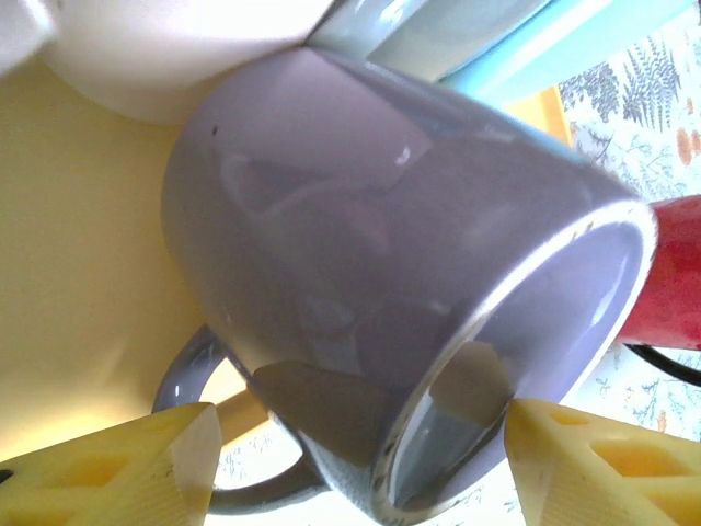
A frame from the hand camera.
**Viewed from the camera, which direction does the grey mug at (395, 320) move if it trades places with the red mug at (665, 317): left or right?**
right

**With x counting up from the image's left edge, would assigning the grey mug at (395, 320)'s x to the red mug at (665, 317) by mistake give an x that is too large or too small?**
too small

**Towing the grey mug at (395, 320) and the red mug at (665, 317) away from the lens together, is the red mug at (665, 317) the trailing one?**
no

